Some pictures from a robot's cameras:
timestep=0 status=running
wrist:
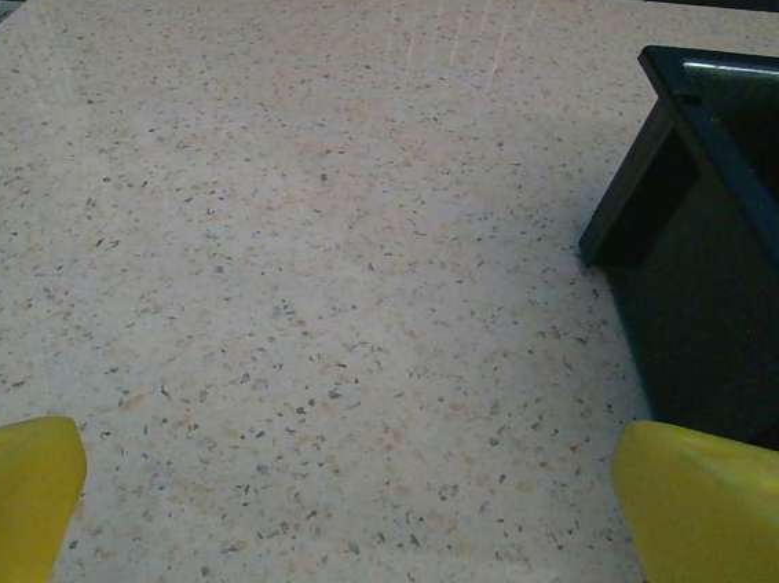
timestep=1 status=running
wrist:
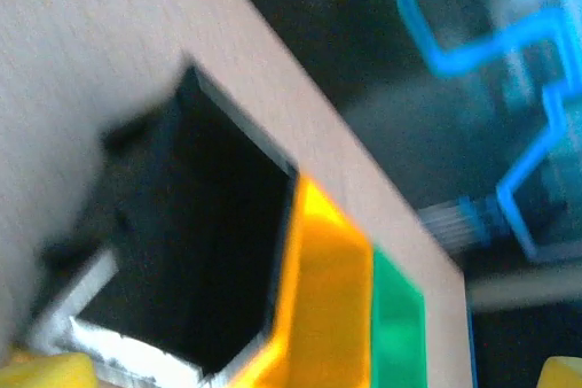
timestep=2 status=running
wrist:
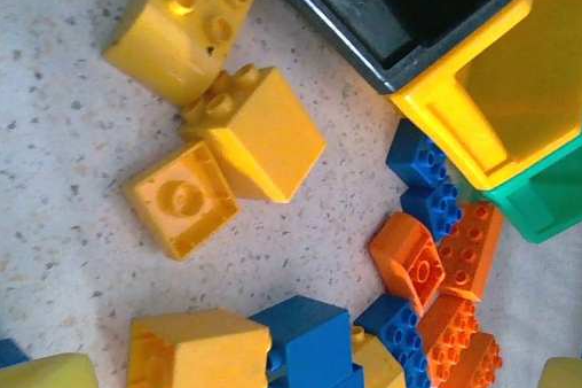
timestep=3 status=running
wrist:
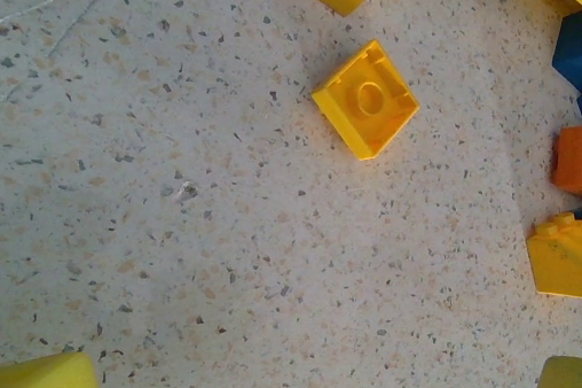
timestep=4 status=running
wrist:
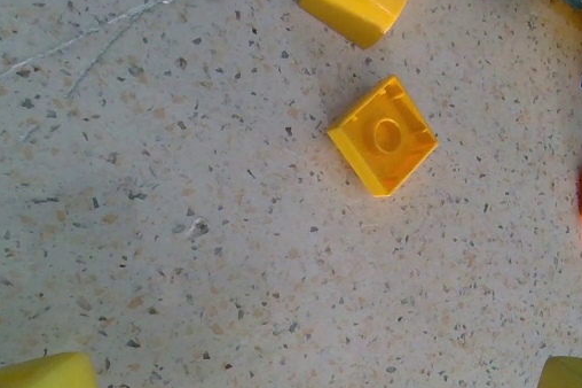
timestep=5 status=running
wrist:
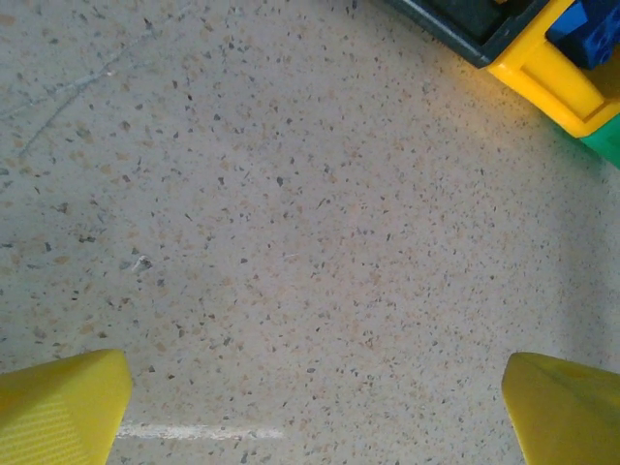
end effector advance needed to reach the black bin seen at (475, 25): 142 mm.
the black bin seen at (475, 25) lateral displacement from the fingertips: 77 mm right.
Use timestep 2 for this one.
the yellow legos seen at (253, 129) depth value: 152 mm.
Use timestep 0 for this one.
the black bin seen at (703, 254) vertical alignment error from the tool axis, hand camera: 2 mm up.
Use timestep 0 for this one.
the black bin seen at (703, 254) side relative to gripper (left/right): Right.
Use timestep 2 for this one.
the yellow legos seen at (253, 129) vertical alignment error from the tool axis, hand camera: 30 mm up.
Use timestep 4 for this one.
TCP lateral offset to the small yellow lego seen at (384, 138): 24 mm right.
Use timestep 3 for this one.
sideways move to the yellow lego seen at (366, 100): 17 mm right.
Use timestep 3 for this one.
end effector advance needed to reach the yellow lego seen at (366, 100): 94 mm.
